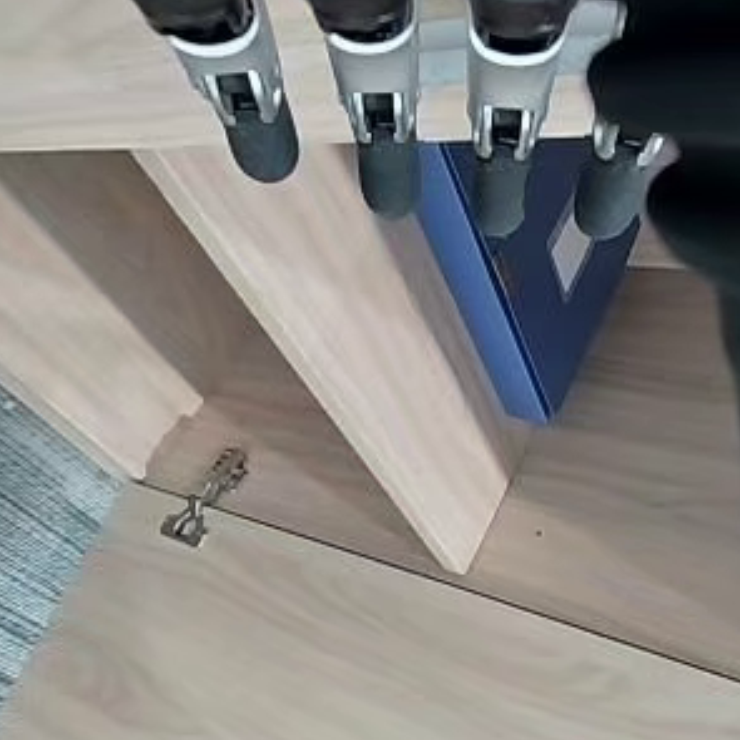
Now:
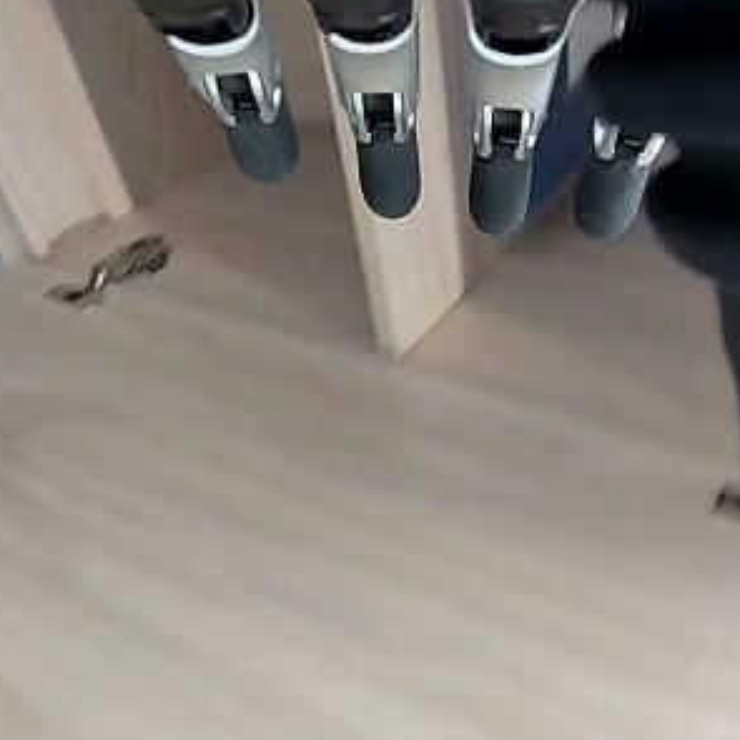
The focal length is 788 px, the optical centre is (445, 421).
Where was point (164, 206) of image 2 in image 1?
[228, 396]
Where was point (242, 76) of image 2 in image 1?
on the gripper
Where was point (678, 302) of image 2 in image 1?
[707, 482]
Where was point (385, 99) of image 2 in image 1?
on the gripper
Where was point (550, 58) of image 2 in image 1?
on the gripper
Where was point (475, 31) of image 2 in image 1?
on the gripper
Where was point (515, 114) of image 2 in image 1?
on the gripper
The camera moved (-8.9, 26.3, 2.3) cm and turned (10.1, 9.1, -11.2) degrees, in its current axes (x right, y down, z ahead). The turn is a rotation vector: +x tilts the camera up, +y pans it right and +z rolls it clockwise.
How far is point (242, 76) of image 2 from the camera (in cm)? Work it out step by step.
Same point in image 1: it moves with the camera, so can't triangulate
Estimated depth: about 15.4 cm
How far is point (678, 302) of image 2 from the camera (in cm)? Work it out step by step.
Same point in image 1: (707, 482)
Lens distortion: small
Without the rotation = (707, 482) rotated by (-10.1, -9.1, 11.2) degrees = (551, 658)
Shift in y = 658 - 302 = 356 px
Pixels from centre = 658 - 421 = 237 px
Depth = (focal length * move down - pixels from centre * move ahead) / shift = (788 * 26.3 - 237 * 2.3) / 356 = (20724.4 - 545.1) / 356 = 20179.3 / 356 = 56.7 cm
